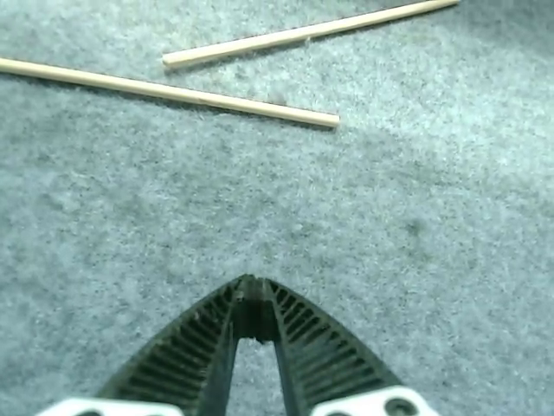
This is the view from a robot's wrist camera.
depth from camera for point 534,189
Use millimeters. 204 mm
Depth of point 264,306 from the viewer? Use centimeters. 11.5 cm
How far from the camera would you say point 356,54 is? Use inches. 8.5 in
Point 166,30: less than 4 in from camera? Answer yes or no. no
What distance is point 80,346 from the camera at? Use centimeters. 14.3 cm
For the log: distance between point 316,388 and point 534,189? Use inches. 7.1 in
